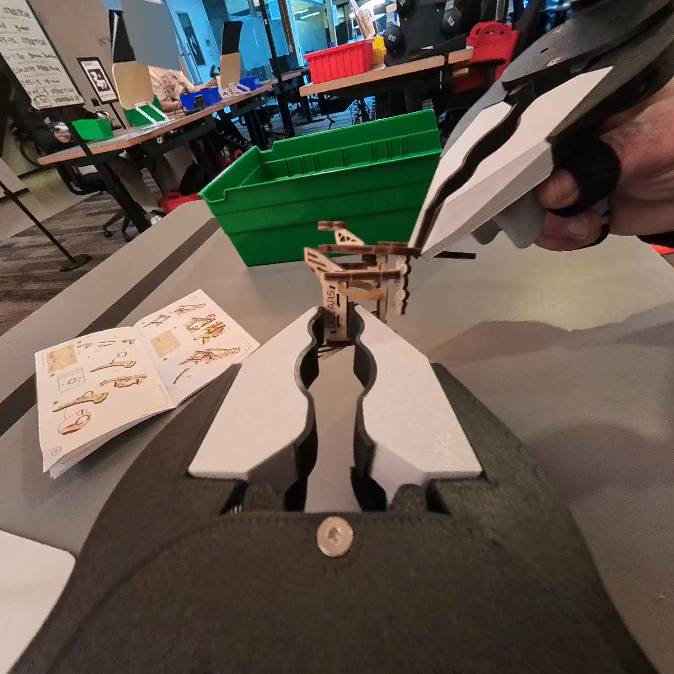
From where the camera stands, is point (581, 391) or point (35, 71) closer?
I'd say point (581, 391).
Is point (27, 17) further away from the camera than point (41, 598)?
Yes.
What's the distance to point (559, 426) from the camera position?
Close to 17.7 centimeters.
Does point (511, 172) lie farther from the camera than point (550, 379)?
No.
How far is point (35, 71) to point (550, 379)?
Straight line: 175.5 centimeters.
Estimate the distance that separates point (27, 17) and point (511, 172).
It's about 176.1 centimeters.
